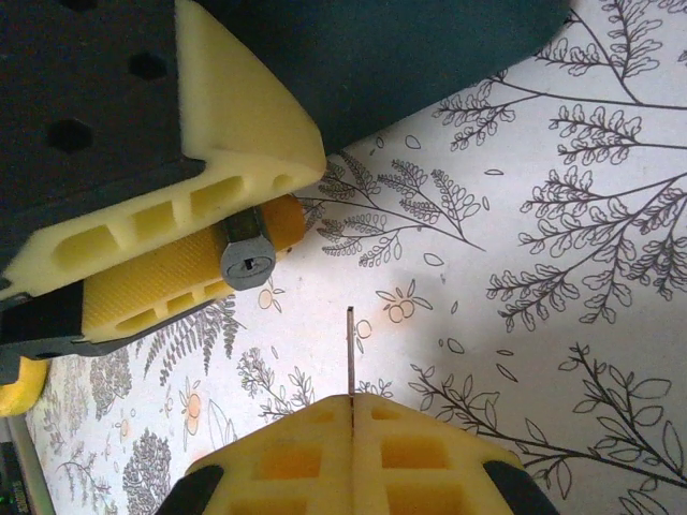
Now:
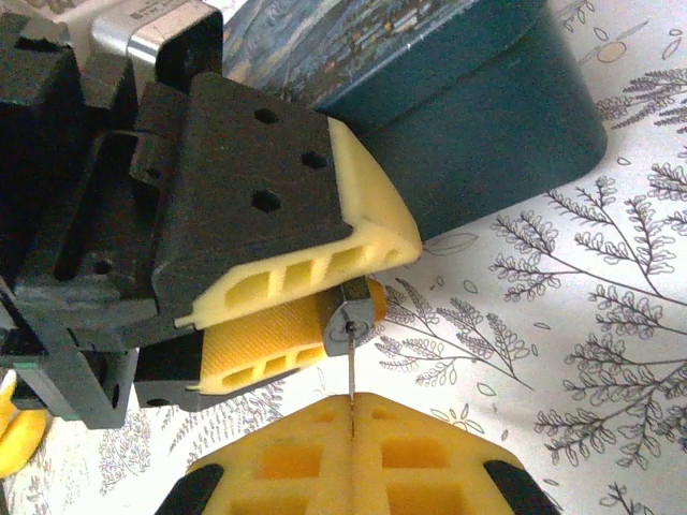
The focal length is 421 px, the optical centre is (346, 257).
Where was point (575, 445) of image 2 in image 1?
[532, 307]
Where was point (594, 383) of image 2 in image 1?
[554, 230]
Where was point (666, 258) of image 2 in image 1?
[649, 50]
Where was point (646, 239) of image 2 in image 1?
[624, 31]
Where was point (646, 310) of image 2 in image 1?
[620, 126]
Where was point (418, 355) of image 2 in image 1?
[360, 234]
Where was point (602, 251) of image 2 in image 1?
[566, 61]
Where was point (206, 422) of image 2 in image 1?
[172, 339]
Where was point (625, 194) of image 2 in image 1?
out of view
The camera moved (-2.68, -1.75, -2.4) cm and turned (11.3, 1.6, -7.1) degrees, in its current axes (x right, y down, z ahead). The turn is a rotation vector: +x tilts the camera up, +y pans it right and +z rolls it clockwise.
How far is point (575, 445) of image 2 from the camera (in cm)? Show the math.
Same point in image 1: (532, 307)
Lens distortion: small
Without the rotation = (532, 307) rotated by (-11.3, -1.6, 7.1) degrees = (514, 416)
Shift in x = 514 - 575 = -61 px
Pixels from centre = 514 - 346 = 168 px
Depth = (focal length × move right - pixels from centre × move ahead) / shift = (421 × (-2.68) - 168 × (-2.4)) / (-61) = (-1128.28 - (-403.2)) / (-61) = -725.08 / (-61) = 11.9 cm
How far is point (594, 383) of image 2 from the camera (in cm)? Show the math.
Same point in image 1: (554, 230)
Lens distortion: small
Without the rotation = (554, 230) rotated by (-11.3, -1.6, 7.1) degrees = (539, 338)
Shift in x = 539 - 594 = -55 px
Pixels from centre = 539 - 346 = 193 px
Depth = (focal length × move right - pixels from centre × move ahead) / shift = (421 × (-2.68) - 193 × (-2.4)) / (-55) = (-1128.28 - (-463.2)) / (-55) = -665.08 / (-55) = 12.1 cm
